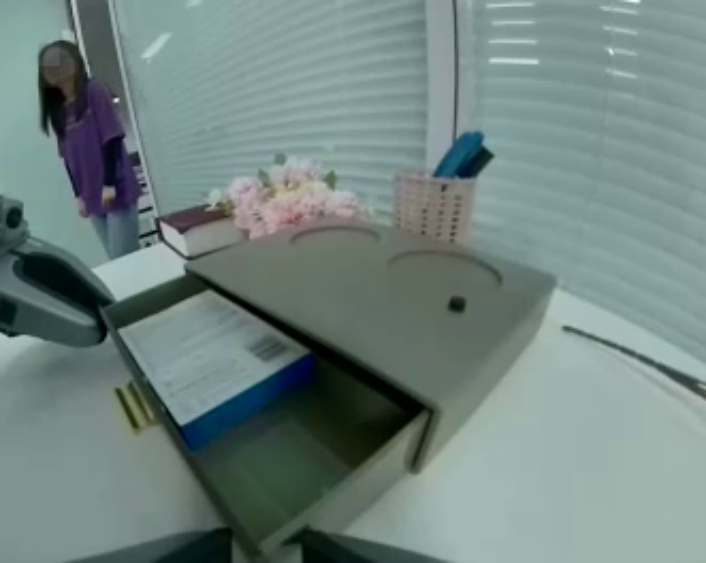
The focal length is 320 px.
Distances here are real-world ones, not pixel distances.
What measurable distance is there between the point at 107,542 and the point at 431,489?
16.3cm

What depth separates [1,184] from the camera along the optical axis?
1.073 metres

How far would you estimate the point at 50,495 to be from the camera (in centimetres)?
9.8

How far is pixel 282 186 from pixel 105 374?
0.949 feet

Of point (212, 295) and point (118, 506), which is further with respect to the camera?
point (212, 295)

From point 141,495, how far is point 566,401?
0.264 metres

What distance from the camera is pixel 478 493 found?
13.4 cm

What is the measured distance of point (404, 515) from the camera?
4.85 inches

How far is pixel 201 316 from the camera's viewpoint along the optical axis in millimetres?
208

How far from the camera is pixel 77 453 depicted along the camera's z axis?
128 millimetres

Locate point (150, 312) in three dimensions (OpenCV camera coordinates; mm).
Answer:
(-166, 19, 233)

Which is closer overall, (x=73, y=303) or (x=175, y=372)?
(x=175, y=372)

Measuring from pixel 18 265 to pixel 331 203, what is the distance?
31.7cm

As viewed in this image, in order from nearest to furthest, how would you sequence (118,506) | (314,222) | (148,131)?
(118,506) < (314,222) < (148,131)

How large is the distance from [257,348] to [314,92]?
480 millimetres

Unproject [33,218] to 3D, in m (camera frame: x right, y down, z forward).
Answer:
(-1.655, -0.465, 1.239)

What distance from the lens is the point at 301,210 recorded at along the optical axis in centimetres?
36.4

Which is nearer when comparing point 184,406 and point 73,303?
point 184,406

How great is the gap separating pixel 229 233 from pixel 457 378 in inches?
14.92

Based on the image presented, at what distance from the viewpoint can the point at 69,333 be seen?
6.79 inches

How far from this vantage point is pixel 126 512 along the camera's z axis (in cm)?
10.4

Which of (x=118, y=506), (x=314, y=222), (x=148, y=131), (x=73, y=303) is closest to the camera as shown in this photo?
(x=118, y=506)

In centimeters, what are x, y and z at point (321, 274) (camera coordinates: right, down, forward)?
(-2.3, -0.6, 23.6)
